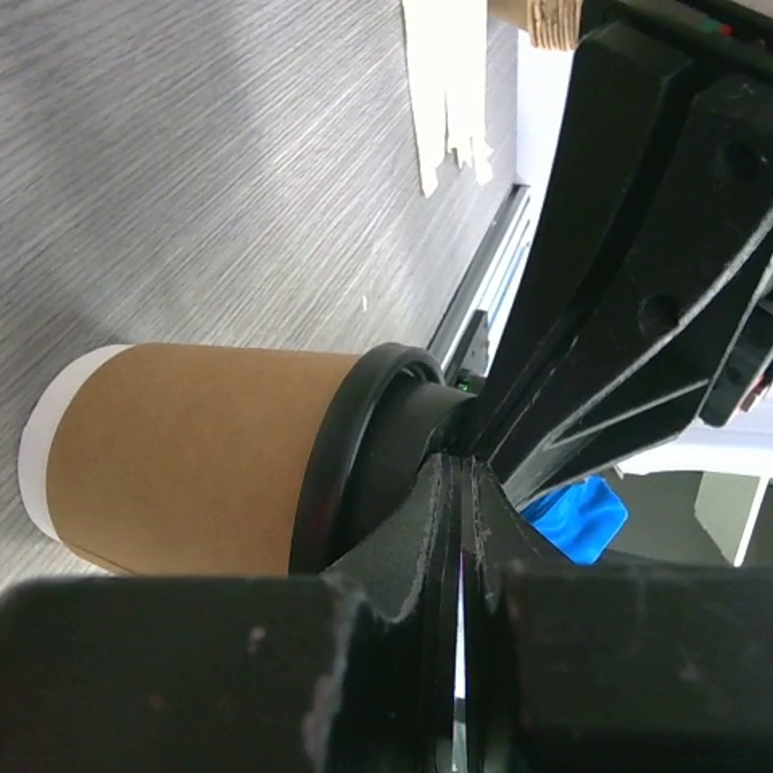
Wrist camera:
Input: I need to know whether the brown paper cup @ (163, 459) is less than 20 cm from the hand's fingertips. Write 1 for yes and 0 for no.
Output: 1
